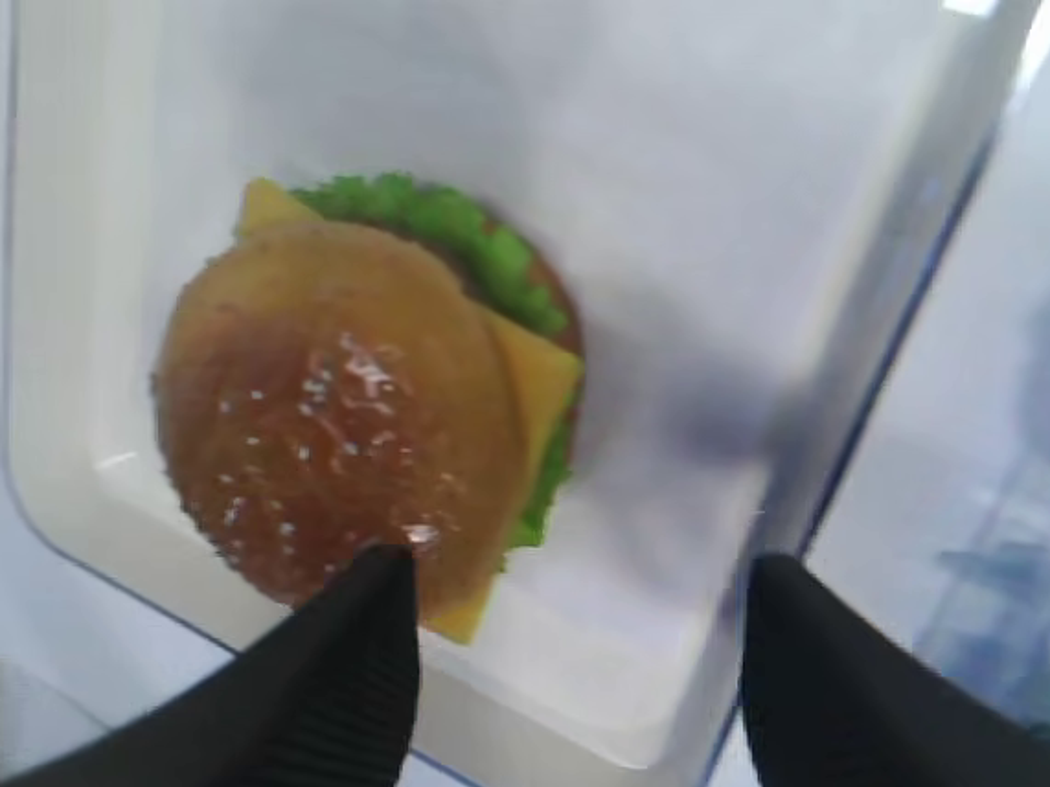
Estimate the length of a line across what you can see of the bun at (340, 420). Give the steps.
Physical size ≈ 8.2 cm
Edges: (157, 420), (519, 420)
Size in the image = 519 − 157 = 362 px
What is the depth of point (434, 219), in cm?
21.6
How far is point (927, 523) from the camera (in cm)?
21.4
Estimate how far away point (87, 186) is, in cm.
28.7
